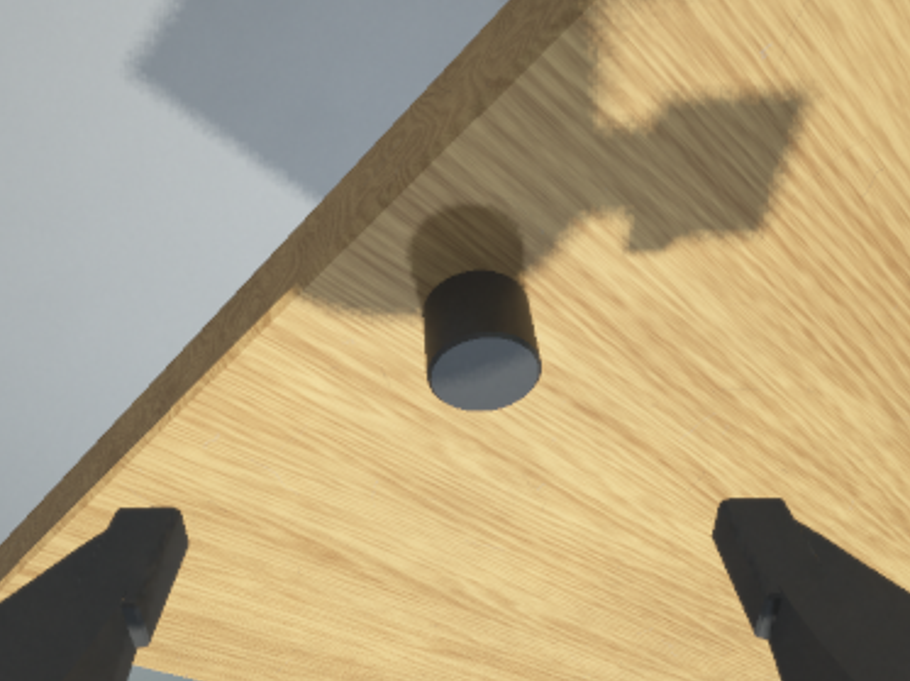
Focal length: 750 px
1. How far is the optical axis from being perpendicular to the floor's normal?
46 degrees
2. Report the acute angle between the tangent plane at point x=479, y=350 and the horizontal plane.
2 degrees
